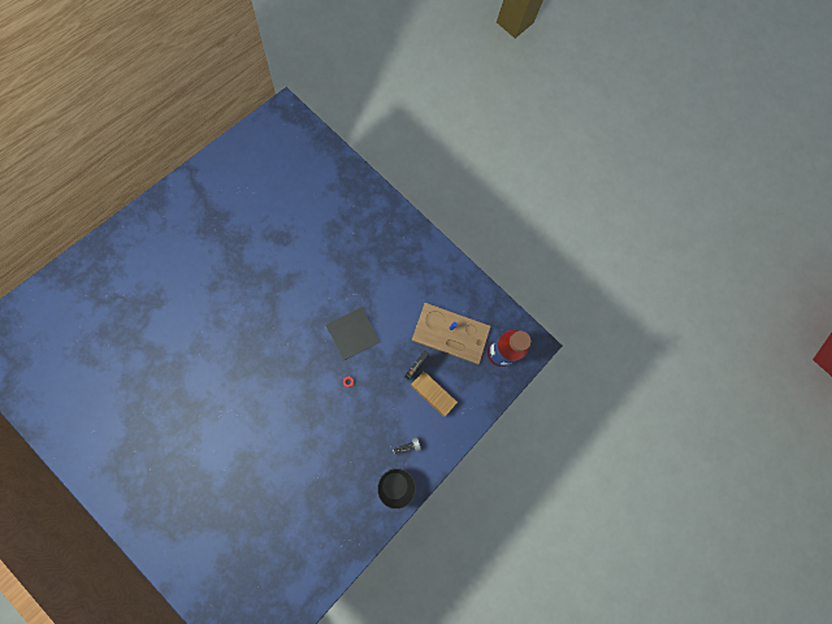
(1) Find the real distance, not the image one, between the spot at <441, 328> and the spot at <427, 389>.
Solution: about 4.5 inches
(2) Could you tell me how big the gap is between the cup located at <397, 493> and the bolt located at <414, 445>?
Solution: about 0.9 inches
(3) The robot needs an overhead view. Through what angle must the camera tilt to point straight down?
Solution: about 16 degrees
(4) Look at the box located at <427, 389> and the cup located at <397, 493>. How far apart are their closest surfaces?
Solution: about 4.2 inches
